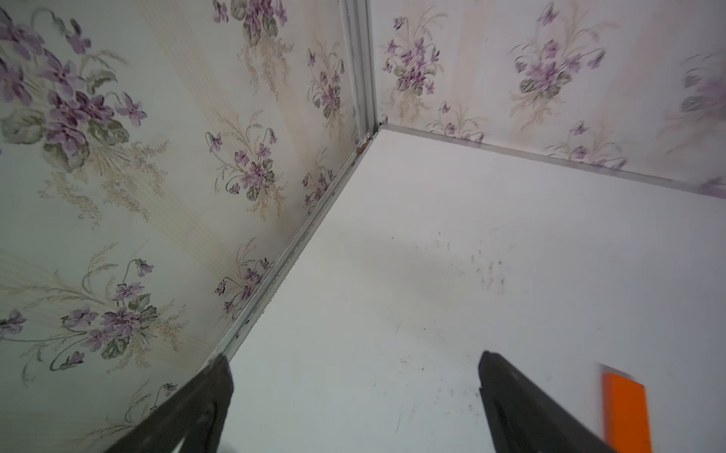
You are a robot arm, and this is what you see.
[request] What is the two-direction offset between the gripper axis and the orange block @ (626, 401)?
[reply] 0.269m to the right, then 0.178m down
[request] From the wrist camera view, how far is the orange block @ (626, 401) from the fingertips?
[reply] around 0.335m
